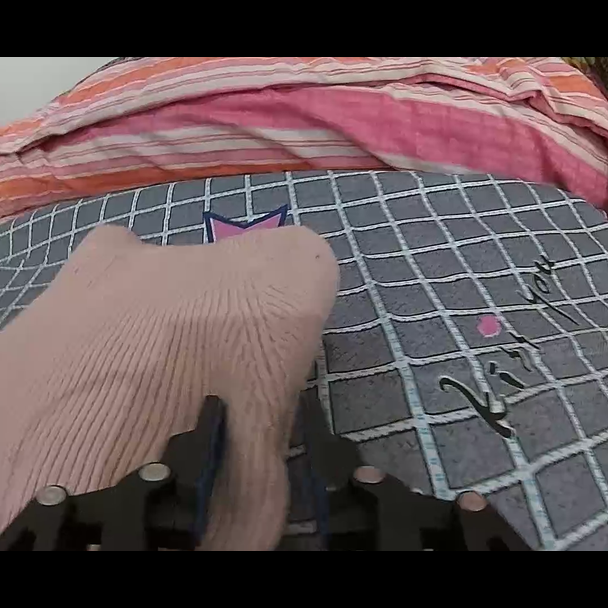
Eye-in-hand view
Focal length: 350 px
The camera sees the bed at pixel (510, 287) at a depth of 23 centimeters.
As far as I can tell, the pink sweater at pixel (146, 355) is 14 centimeters from the camera.
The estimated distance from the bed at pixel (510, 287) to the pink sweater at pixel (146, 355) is 25 centimeters.
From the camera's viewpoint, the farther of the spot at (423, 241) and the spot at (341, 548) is the spot at (423, 241).
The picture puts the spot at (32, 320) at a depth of 17 centimeters.
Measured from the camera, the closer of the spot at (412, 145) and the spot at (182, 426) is the spot at (182, 426).
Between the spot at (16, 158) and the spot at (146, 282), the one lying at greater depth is the spot at (16, 158).
